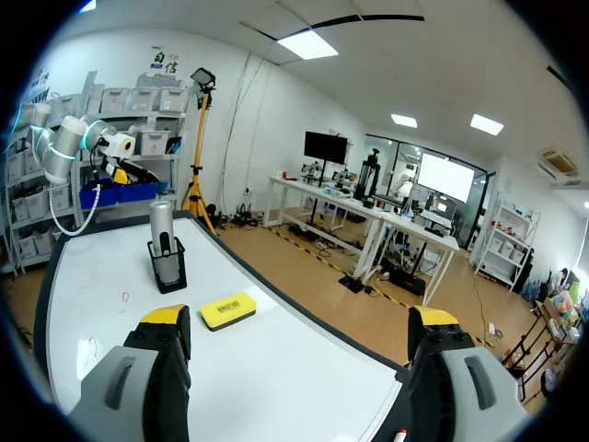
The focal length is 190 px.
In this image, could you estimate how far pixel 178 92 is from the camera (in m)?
1.184

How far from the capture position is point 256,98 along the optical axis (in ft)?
8.001

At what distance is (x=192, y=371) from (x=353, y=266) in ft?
7.176

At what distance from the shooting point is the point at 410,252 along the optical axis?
2679 millimetres

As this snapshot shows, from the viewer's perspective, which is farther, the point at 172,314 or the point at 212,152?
the point at 212,152

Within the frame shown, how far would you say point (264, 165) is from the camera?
10.120ft

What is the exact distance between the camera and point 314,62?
2245 mm

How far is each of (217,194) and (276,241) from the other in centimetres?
110.5

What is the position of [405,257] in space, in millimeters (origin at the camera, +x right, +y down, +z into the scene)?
(1533, 464, 2481)

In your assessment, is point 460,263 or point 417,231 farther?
point 460,263

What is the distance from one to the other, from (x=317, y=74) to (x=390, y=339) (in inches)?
152.69

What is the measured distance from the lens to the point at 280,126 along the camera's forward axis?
9.888 ft

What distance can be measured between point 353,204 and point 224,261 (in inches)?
61.28

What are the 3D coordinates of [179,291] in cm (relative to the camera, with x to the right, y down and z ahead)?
(-26.8, 14.9, 35.9)

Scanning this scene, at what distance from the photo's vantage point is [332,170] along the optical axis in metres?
4.178

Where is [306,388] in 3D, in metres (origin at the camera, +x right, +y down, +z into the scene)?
(0.012, 0.256, 0.226)

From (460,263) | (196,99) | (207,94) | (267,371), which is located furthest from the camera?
(460,263)

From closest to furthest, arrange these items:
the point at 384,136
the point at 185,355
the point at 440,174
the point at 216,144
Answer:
the point at 185,355 < the point at 440,174 < the point at 216,144 < the point at 384,136

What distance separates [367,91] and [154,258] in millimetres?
4033

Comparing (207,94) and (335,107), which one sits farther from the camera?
(335,107)

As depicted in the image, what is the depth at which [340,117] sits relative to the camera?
13.897 ft

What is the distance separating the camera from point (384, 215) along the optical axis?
5.662ft

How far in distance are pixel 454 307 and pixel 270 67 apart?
166.75 inches
